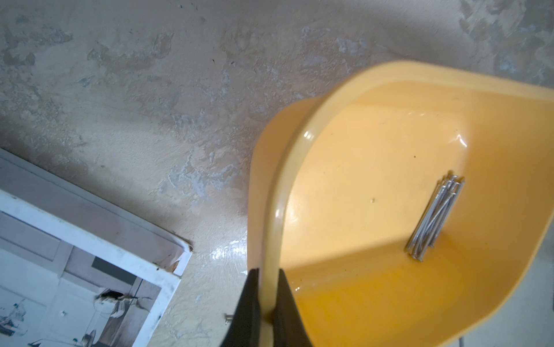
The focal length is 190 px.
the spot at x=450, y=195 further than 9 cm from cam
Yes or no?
yes

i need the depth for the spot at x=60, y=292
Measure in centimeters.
roughly 15.0 cm

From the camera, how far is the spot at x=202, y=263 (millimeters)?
roughly 199 mm

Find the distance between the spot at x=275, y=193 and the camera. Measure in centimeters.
roughly 6.3 cm

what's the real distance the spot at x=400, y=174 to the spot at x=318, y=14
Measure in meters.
roughly 0.155 m

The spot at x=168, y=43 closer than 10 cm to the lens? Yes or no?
no

